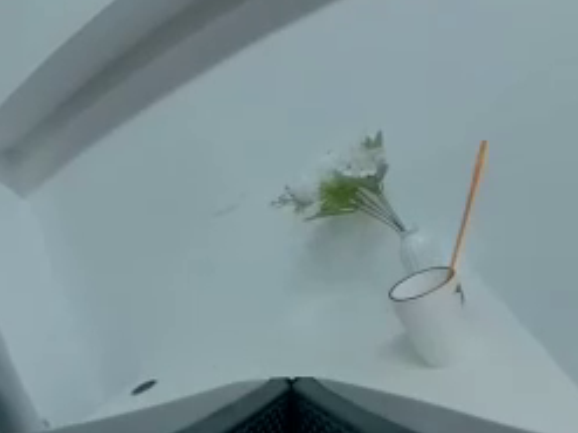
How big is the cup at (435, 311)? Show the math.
Real span ≈ 10.4 cm
Edges: (414, 272), (458, 355)
Apparent span = sqrt((458 - 414)^2 + (355 - 272)^2) = 94 px
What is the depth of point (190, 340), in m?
0.760
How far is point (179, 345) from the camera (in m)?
0.769
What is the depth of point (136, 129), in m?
0.755
